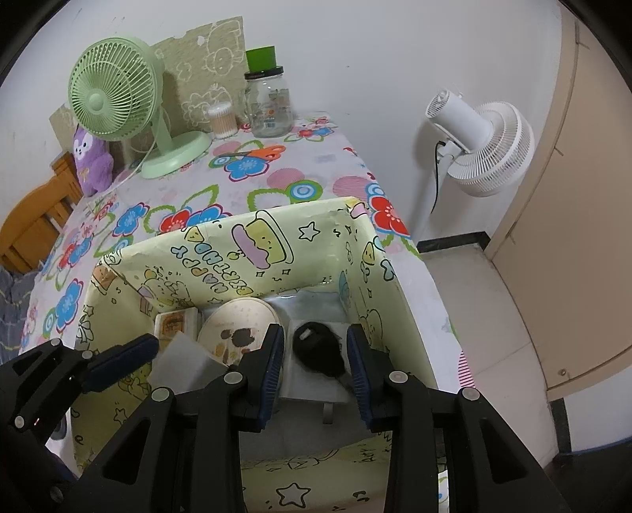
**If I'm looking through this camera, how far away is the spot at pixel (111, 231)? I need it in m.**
Somewhere near 0.304 metres.

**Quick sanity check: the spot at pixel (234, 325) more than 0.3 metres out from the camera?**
No.

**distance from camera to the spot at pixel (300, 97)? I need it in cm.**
Roughly 46.8 centimetres from the viewpoint.

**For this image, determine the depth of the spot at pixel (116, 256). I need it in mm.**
130 millimetres from the camera.

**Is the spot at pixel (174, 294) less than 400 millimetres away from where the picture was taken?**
Yes.

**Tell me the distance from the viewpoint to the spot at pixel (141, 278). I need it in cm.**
The depth is 15.0 centimetres.

